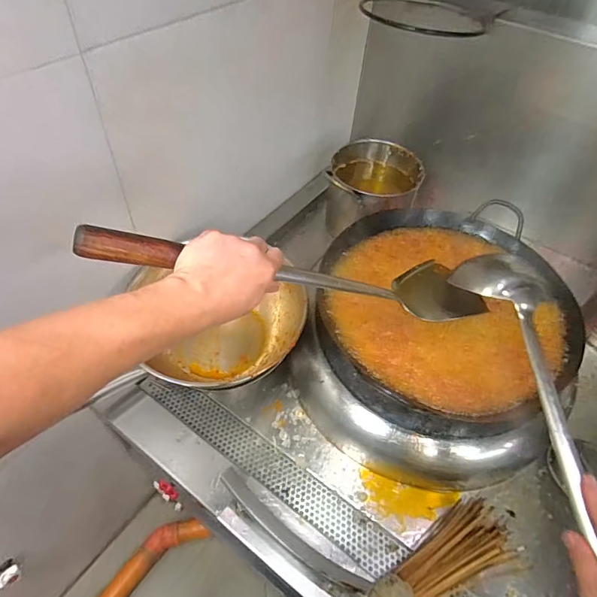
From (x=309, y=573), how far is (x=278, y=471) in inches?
6.72

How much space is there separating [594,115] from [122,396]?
1.52m

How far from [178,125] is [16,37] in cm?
26.7

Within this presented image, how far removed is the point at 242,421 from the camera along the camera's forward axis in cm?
81.2

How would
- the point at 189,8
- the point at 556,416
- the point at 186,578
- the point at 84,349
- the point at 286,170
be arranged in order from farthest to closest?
the point at 186,578
the point at 286,170
the point at 189,8
the point at 556,416
the point at 84,349

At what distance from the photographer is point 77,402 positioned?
1.077 feet

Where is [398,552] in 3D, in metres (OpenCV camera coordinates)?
(0.157, 0.400, 0.675)

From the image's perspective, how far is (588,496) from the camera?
0.44 meters

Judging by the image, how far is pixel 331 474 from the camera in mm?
759

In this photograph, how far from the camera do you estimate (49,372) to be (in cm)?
30.5

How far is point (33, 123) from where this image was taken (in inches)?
21.45

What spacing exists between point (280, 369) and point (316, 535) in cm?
32.9

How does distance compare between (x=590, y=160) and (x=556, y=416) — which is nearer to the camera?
(x=556, y=416)

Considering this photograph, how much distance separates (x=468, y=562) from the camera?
0.62 m

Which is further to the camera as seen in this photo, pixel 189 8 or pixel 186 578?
pixel 186 578

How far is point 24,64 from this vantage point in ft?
1.64

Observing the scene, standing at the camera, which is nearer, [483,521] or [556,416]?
[556,416]

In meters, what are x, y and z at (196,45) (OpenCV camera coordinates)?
(-0.161, -0.400, 0.677)

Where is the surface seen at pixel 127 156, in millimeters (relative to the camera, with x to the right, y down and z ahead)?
(-269, -224, 674)

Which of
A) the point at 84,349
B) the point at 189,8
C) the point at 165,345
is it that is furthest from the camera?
the point at 189,8

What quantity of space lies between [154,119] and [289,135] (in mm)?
409

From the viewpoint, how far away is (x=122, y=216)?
0.72 m

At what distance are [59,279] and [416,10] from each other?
38.68 inches
